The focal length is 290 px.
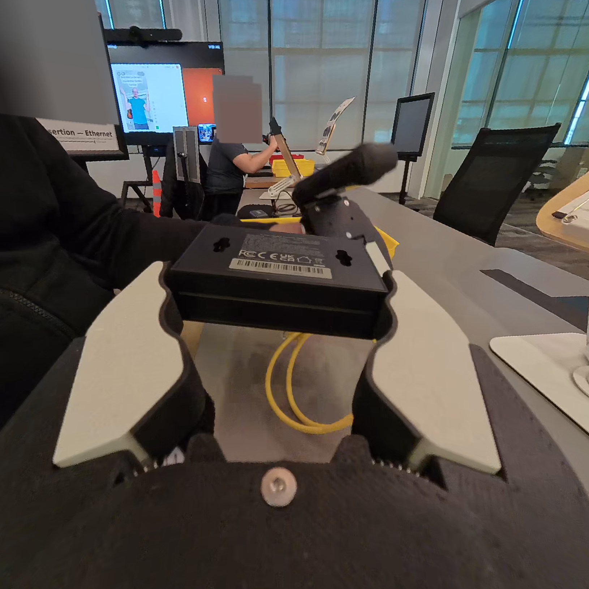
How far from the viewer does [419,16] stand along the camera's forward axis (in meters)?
4.187

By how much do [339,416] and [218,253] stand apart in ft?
0.835

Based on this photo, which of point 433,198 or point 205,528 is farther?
point 433,198

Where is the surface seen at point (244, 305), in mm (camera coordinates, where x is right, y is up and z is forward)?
(-21, -5, 116)

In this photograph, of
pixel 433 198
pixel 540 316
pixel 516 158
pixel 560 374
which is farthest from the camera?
pixel 433 198

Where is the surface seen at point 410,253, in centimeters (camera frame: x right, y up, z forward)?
(29.4, 10.4, 76.2)

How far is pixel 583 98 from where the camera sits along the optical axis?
468.9 centimetres

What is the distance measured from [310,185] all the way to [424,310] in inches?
9.08

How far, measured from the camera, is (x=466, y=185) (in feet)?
4.555

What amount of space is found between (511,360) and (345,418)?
252mm

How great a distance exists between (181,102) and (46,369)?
3737 millimetres

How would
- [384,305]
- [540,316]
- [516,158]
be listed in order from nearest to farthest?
1. [384,305]
2. [540,316]
3. [516,158]

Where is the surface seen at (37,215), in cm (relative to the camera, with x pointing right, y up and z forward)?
(-27.5, 8.5, 29.3)

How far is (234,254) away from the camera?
12.2 cm

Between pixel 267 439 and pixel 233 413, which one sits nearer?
pixel 267 439

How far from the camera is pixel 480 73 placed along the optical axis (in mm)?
4428

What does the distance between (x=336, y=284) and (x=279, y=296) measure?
22mm

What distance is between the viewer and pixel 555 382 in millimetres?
366

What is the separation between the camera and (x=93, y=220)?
1.315 feet

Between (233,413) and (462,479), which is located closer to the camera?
(462,479)

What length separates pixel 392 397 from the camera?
0.071 metres

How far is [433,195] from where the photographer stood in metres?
5.100

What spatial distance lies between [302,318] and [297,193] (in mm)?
230
